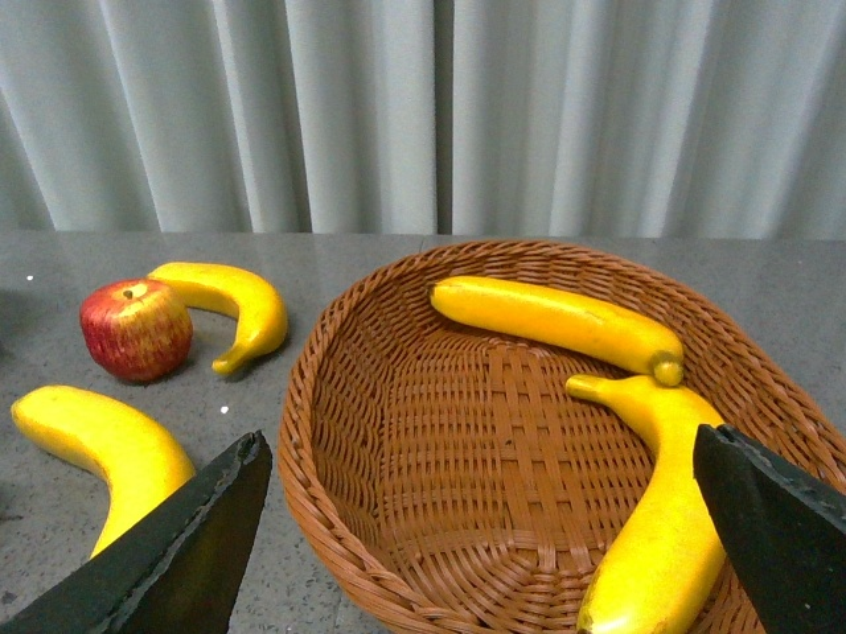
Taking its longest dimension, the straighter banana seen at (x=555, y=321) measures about 7 inches.
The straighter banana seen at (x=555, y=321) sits 15 inches from the camera.
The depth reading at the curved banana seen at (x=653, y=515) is 9 inches.
